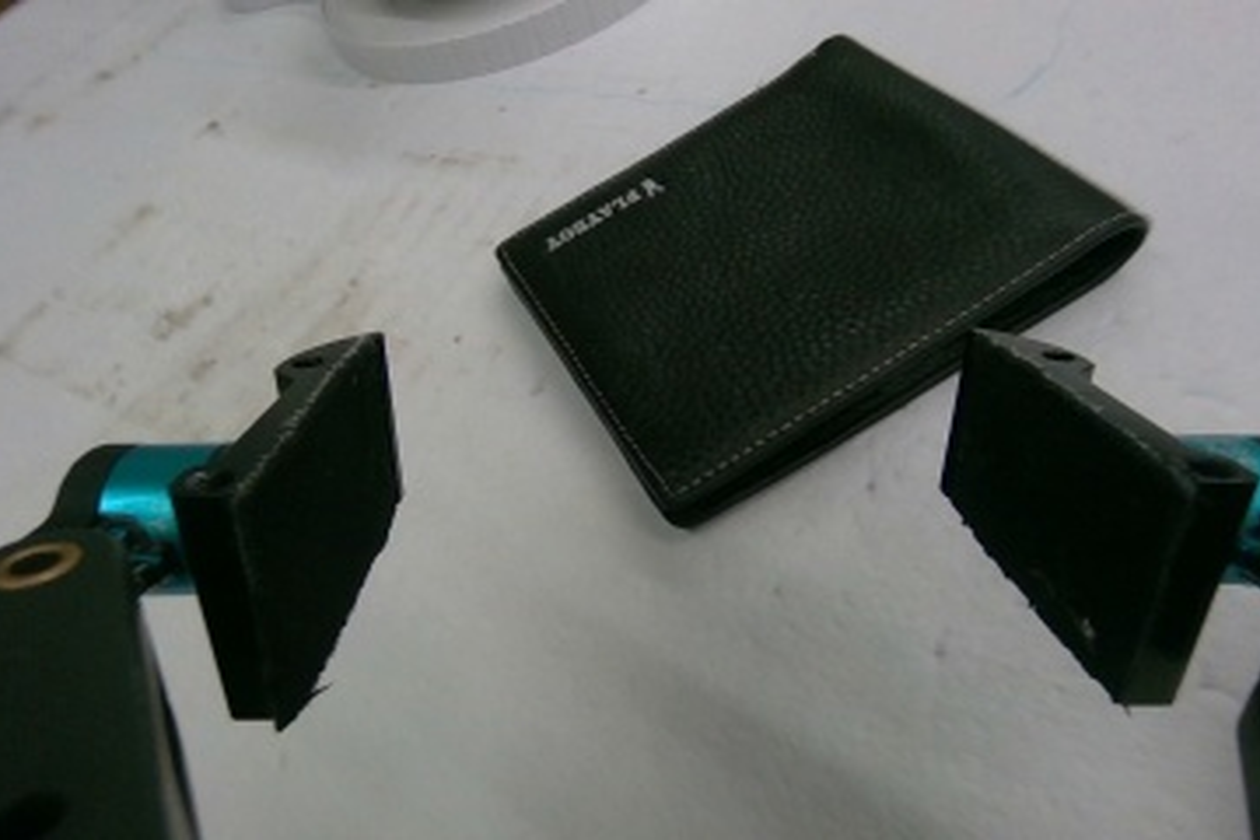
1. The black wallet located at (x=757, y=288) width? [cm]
10.6cm
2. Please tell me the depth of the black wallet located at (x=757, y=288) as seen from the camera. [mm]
161mm
